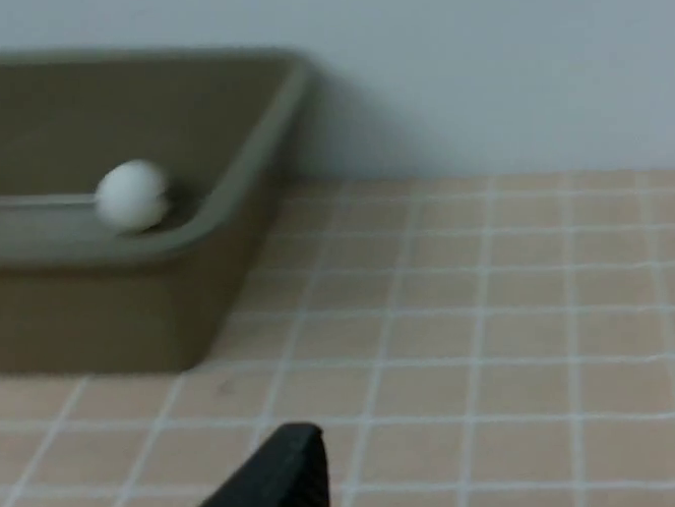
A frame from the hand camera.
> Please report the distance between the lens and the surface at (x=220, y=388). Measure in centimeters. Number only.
46
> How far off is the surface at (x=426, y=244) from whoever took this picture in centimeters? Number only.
54
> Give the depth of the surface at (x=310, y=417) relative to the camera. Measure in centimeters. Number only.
43
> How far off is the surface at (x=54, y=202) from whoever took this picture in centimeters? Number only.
63
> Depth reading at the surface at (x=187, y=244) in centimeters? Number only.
40
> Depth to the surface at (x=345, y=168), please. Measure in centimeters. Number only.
62
